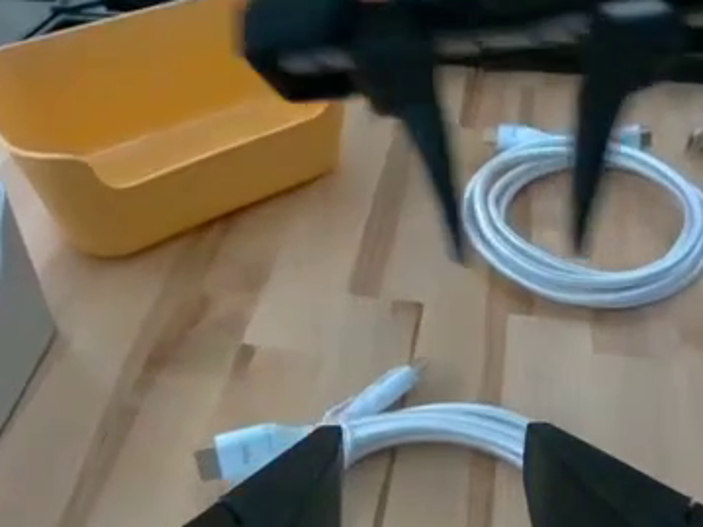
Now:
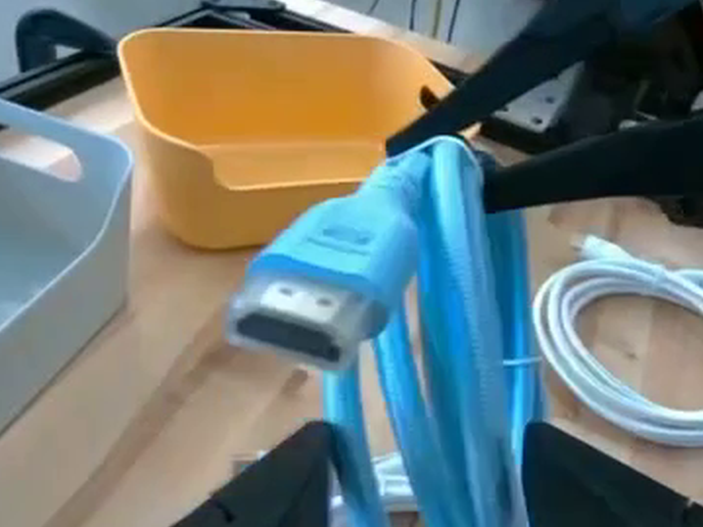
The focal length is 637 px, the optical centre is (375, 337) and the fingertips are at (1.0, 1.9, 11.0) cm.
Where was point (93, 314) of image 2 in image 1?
[21, 353]
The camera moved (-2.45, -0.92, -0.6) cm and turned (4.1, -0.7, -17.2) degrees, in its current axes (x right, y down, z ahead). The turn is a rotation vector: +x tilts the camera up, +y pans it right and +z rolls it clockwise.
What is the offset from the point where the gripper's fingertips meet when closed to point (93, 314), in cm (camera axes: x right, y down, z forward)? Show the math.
Match in image 1: (21, 353)
Lens distortion: small
Without the rotation = (21, 353) rotated by (-4.1, 0.7, 17.2) degrees = (36, 294)
Parallax in x = 36 - 93 = -57 px
Pixels from centre = 36 - 375 = -339 px
Depth = (focal length * move right - pixels from centre * move ahead) / parallax = (637 * (-2.45) - (-339) * (-0.6)) / (-57) = (-1560.65 - 203.4) / (-57) = -1764.05 / (-57) = 30.9 cm
Right of the camera = (x - centre x) * depth / focal length = (93 - 375) * 30.9 / 637 = -13.7 cm
Down from the camera = (y - centre y) * depth / focal length = (314 - 337) * 30.9 / 637 = -1.1 cm
Offset = (right, down, depth) - fingertips = (-13.7, -1.1, 30.9) - (1.0, 1.9, 11.0) = (-14.7, -3.0, 19.9) cm
Between the fingers? no
